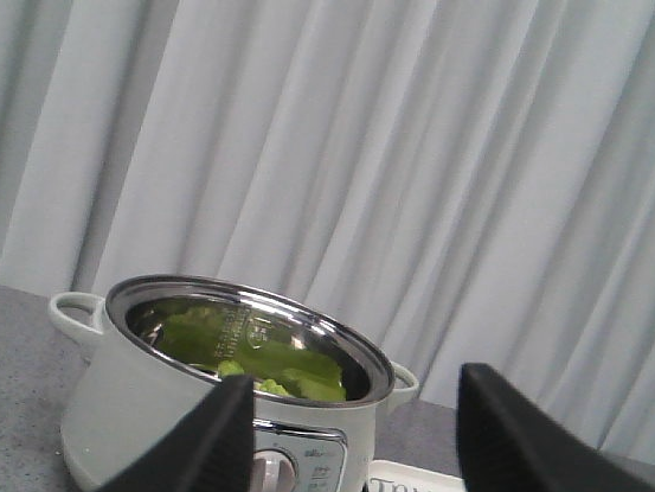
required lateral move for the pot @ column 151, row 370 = left
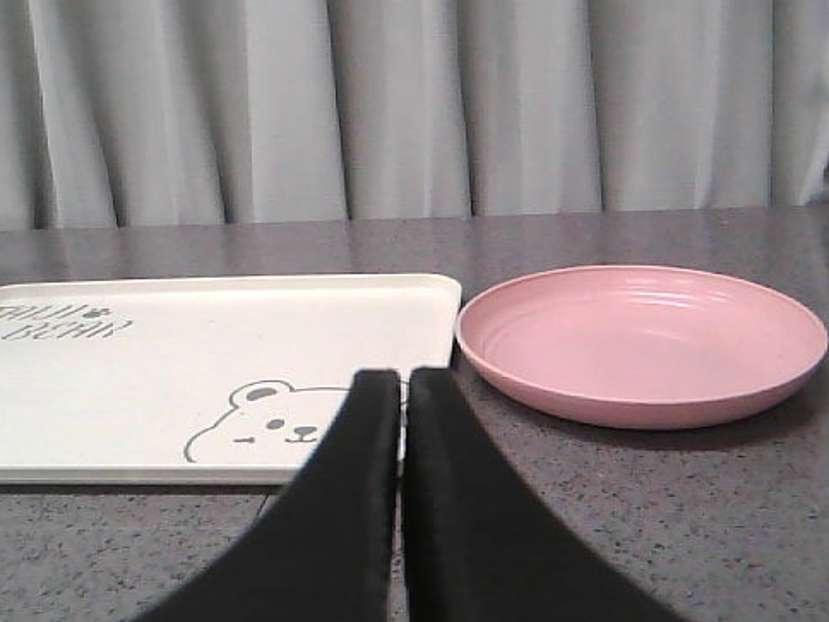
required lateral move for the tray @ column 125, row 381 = left
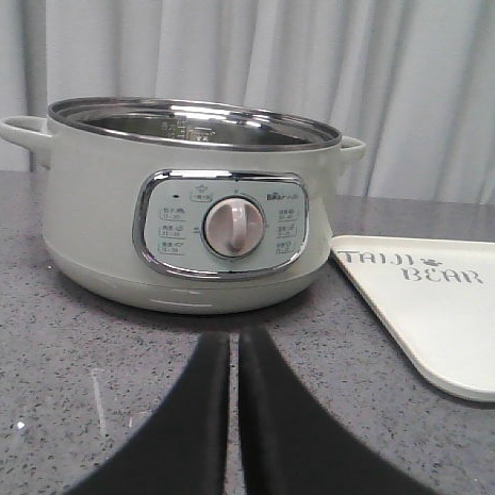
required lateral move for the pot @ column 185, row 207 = left
